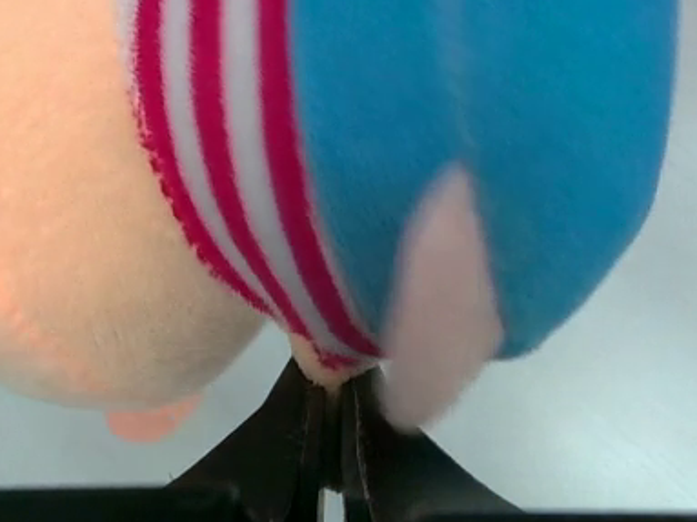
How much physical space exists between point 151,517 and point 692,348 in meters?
0.45

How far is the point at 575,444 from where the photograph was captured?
1.435 feet

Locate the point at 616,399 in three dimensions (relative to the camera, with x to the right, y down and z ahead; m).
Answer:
(0.163, 0.085, 0.436)

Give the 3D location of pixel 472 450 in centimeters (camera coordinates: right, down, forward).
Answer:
(7.8, 12.1, 45.2)

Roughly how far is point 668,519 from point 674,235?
0.45m

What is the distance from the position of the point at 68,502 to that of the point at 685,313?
456mm

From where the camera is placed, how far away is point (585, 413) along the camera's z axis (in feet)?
1.44

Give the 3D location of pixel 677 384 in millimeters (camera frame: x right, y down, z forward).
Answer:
(198, 74, 428)

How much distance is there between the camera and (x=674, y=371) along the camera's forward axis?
16.92 inches

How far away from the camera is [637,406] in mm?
432

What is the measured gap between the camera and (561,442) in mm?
440

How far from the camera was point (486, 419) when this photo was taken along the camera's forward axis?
1.483 ft

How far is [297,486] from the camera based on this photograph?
0.08m

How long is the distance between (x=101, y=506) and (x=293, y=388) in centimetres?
8.3

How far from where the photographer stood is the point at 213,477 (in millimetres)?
81

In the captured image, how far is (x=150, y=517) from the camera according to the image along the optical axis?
0.03 metres
